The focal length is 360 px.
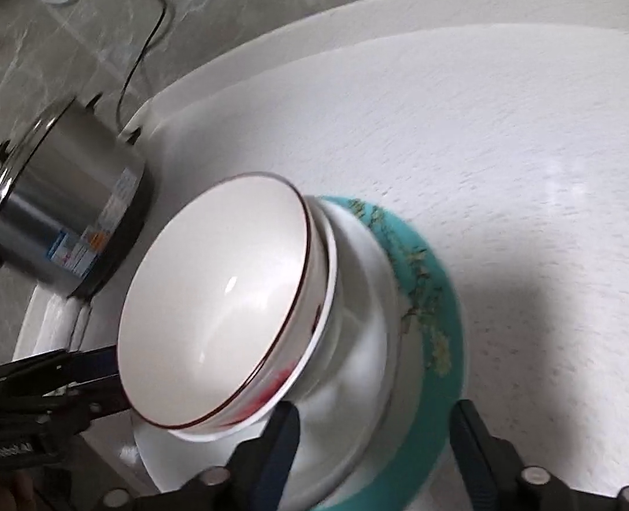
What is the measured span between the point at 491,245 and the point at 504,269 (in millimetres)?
18

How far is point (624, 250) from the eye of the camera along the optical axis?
14.7 centimetres

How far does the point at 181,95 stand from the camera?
60.3 centimetres

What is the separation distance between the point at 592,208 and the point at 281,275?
7.45 inches

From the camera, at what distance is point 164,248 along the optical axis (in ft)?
0.58

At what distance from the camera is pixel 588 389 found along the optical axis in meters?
0.12

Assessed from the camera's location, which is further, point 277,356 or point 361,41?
point 361,41

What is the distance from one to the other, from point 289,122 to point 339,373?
0.32 meters

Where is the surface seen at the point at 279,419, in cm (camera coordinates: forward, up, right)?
(9.8, -4.8, -1.2)

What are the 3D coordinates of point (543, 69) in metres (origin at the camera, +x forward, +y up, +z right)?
(0.248, 0.188, 0.199)

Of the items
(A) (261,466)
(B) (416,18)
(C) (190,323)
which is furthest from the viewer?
(B) (416,18)

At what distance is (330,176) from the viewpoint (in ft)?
0.95

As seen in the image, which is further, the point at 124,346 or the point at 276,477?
the point at 124,346

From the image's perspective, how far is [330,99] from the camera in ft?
1.19

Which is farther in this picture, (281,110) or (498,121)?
(281,110)

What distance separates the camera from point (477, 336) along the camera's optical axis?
0.17 metres

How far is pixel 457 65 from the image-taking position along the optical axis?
0.30 meters

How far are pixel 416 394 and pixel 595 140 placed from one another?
228mm

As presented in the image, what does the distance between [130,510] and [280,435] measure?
4.8 cm

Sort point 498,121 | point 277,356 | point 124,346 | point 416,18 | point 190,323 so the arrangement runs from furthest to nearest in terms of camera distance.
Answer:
point 416,18, point 498,121, point 190,323, point 124,346, point 277,356

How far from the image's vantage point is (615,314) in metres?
0.14

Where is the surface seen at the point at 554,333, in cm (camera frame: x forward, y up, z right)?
(14.8, -3.6, 12.2)

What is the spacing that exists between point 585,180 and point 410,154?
13.2 cm
